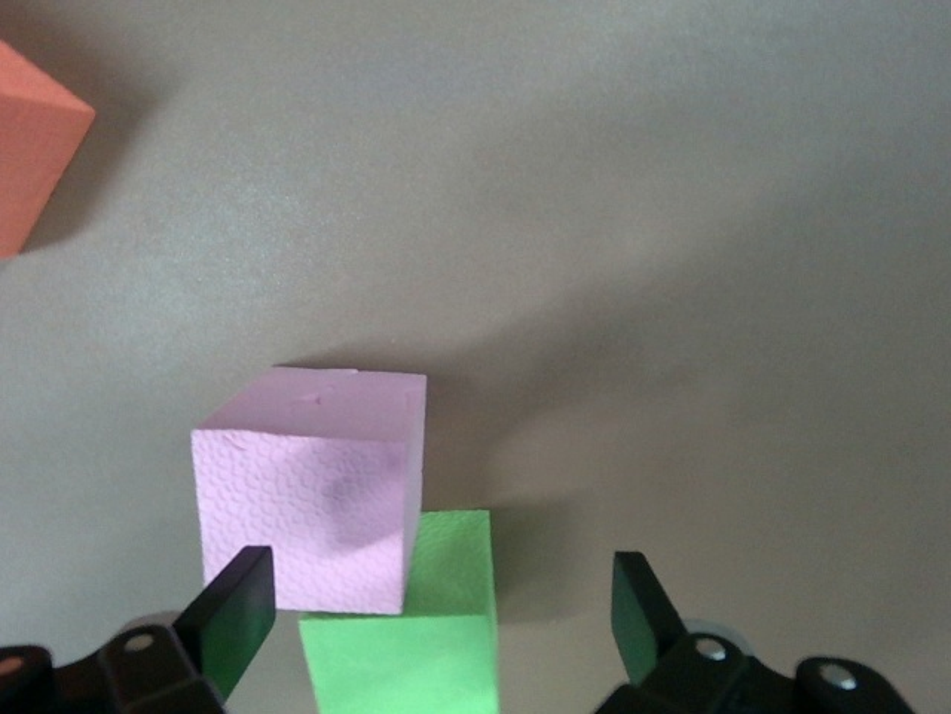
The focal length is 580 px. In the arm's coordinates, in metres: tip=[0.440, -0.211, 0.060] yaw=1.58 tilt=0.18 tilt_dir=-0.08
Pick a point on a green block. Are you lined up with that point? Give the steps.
Green block: pixel (401, 647)
Going straight down, the gripper lands at: (456, 473)
Gap right in the picture: about -0.015 m
Gap up in the picture: about -0.034 m
Picture right, in the arm's axes = (cos(yaw), sin(yaw)) = (cos(1.58), sin(1.58)) = (-0.009, 1.000)
Picture up, in the arm's axes = (-sin(yaw), cos(yaw)) = (-1.000, -0.009)
Move = gap right * picture right + gap up * picture up = -0.015 * (-0.009, 1.000) + (-0.034) * (-1.000, -0.009) = (0.034, -0.015) m
Goal = tip + move = (0.440, -0.211) + (0.034, -0.015) = (0.474, -0.226) m
Distance to move = sqrt(0.034^2 + (-0.015)^2) = 0.037 m
Lined up (within 0.02 m)? 0.037 >= 0.02, so no
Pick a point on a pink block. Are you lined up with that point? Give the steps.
Pink block: pixel (312, 491)
Going straight down, the gripper lands at: (456, 473)
Gap right in the picture: about -0.037 m
Gap up in the picture: about 0.025 m, ignoring height (the point only appears below the landing spot because of the viewpoint)
Picture right, in the arm's axes = (cos(yaw), sin(yaw)) = (cos(1.58), sin(1.58)) = (-0.009, 1.000)
Picture up, in the arm's axes = (-sin(yaw), cos(yaw)) = (-1.000, -0.009)
Move = gap right * picture right + gap up * picture up = -0.037 * (-0.009, 1.000) + 0.025 * (-1.000, -0.009) = (-0.025, -0.037) m
Goal = tip + move = (0.440, -0.211) + (-0.025, -0.037) = (0.415, -0.248) m
Distance to move = sqrt((-0.025)^2 + (-0.037)^2) = 0.045 m
Lined up (within 0.02 m)? 0.045 >= 0.02, so no
